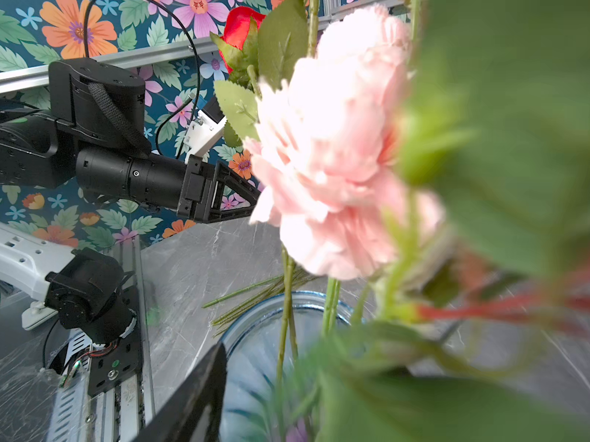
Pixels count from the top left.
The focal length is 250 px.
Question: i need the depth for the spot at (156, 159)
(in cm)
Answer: 27.7

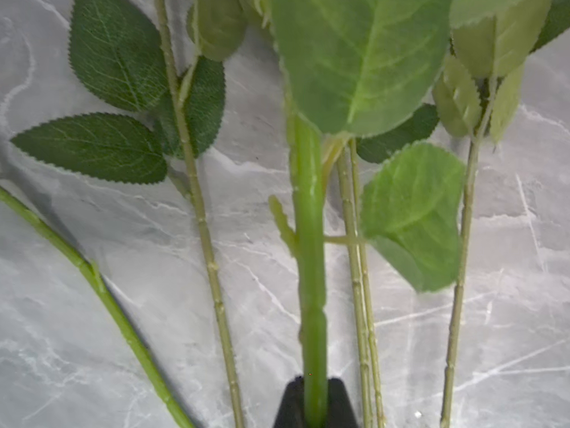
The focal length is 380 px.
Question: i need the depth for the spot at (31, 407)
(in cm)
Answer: 19.1

